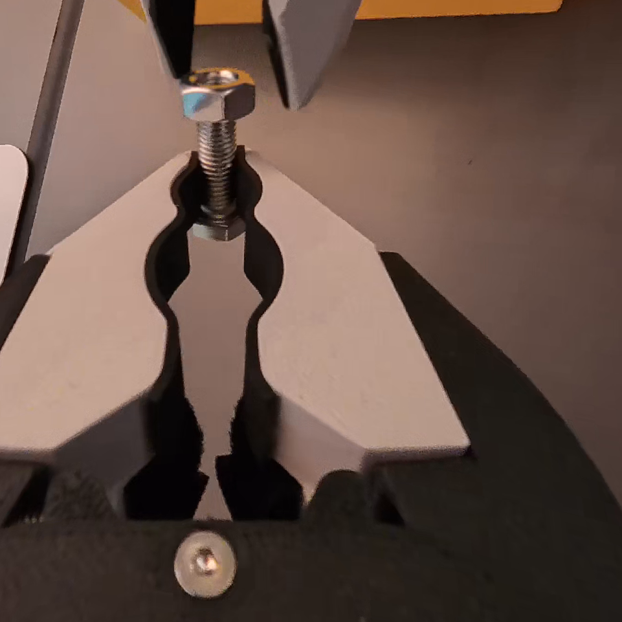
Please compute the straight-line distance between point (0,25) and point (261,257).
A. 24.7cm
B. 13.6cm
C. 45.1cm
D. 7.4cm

C

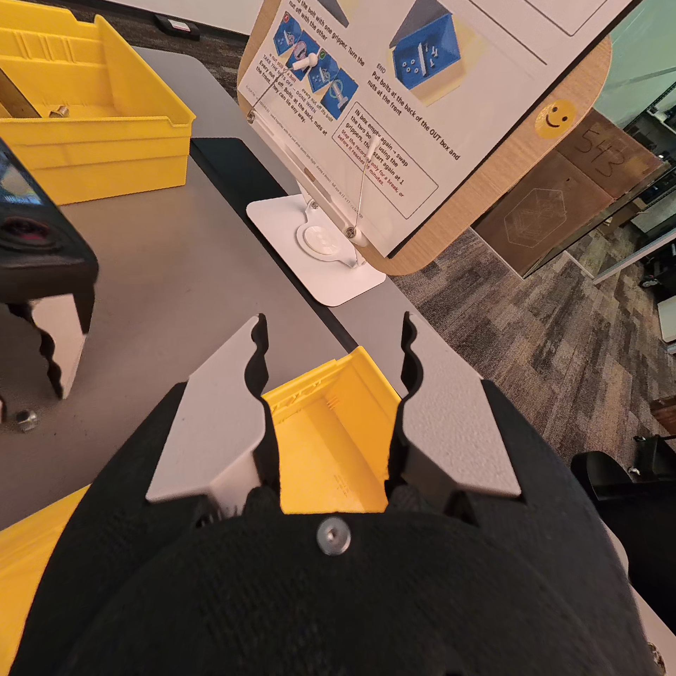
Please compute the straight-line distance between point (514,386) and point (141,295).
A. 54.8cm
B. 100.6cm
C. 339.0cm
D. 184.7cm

D

